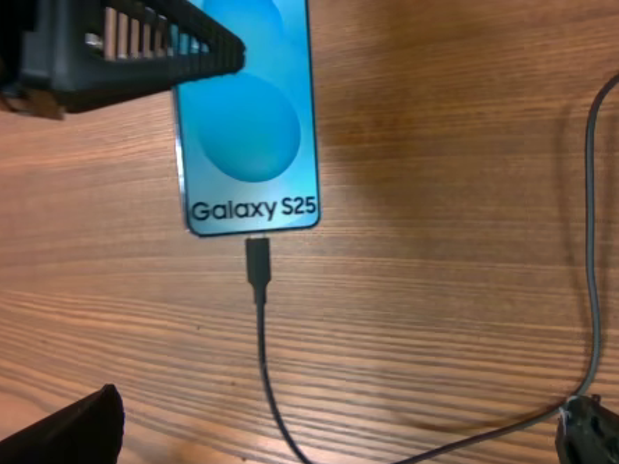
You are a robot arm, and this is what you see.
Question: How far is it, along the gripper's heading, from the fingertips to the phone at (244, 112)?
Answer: Approximately 14.9 centimetres.

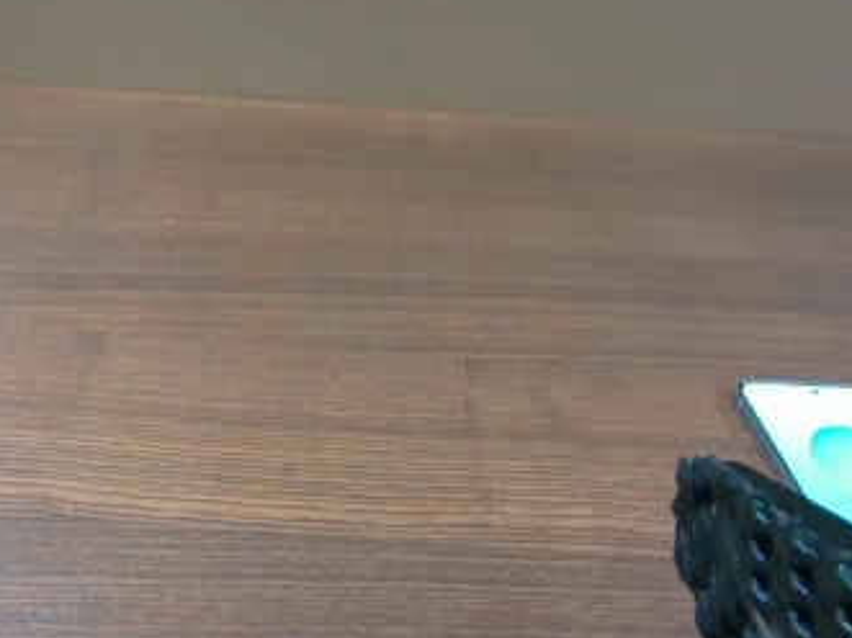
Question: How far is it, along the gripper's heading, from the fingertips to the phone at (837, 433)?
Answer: Approximately 19.6 centimetres.

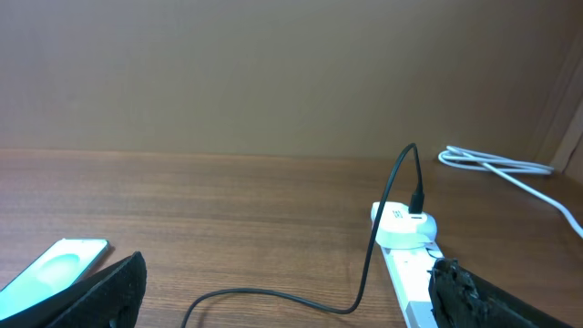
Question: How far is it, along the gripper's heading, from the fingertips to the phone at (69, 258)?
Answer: Approximately 19.1 centimetres.

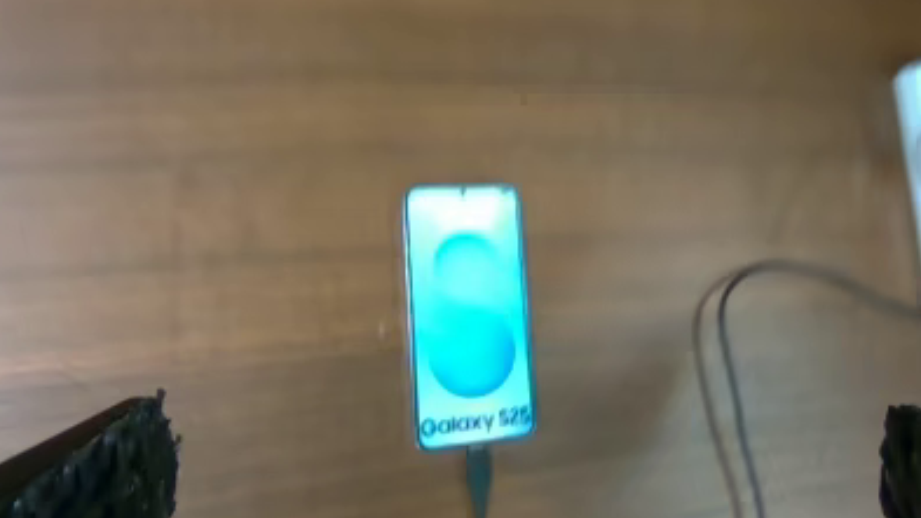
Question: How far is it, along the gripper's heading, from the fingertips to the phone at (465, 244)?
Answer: Approximately 31.2 centimetres.

